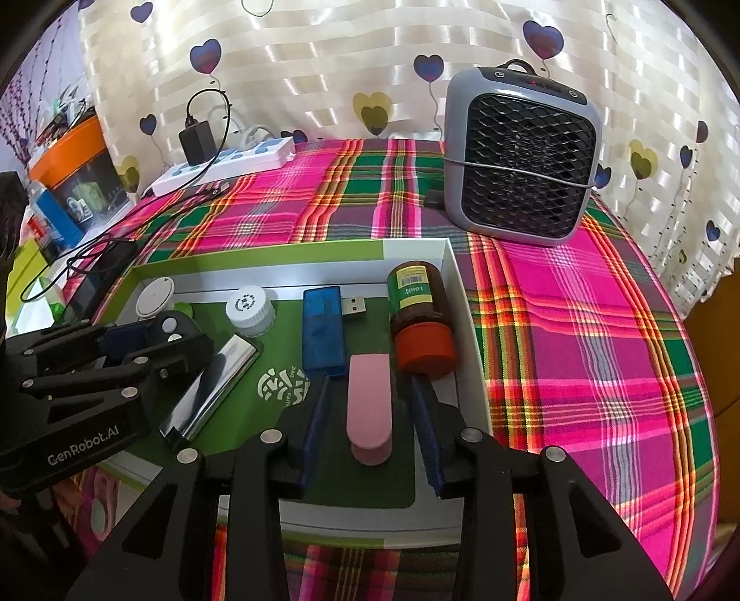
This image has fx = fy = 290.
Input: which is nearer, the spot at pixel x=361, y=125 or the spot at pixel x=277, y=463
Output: the spot at pixel x=277, y=463
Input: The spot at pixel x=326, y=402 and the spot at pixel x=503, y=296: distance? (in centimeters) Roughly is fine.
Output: about 13 centimetres
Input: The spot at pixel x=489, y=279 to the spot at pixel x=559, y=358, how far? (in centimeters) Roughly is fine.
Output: about 7 centimetres
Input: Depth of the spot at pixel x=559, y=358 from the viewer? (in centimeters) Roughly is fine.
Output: about 14 centimetres
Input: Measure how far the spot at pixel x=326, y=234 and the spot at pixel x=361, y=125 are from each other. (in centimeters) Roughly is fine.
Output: about 27 centimetres
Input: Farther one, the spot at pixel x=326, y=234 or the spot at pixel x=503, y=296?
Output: the spot at pixel x=326, y=234
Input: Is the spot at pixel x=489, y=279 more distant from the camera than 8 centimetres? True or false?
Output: true
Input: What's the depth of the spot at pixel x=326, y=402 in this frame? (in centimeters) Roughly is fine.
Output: about 10 centimetres
